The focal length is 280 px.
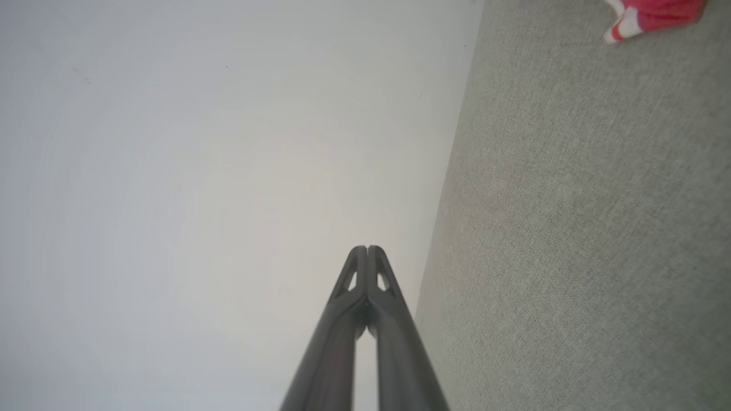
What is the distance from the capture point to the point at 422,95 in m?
0.53

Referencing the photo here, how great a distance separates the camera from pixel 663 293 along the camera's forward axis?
0.364 feet

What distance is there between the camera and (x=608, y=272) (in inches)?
5.33

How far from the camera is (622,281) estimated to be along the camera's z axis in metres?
0.13

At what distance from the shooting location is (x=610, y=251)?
0.14 meters

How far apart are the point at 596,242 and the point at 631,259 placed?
19 millimetres

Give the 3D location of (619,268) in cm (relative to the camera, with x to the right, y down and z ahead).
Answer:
(12.0, 2.0, 13.0)

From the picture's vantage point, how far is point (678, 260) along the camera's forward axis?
106mm

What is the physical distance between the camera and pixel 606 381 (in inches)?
5.29

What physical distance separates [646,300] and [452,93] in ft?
1.66

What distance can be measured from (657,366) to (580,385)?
4.6 cm

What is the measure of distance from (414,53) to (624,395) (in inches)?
21.28

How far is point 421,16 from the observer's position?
1.585ft

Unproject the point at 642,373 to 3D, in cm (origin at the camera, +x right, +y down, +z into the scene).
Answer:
(12.2, 6.5, 11.8)

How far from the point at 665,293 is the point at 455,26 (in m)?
0.54

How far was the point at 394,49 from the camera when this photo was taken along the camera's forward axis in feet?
1.62

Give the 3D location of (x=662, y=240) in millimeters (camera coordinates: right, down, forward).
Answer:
(123, 6, 112)
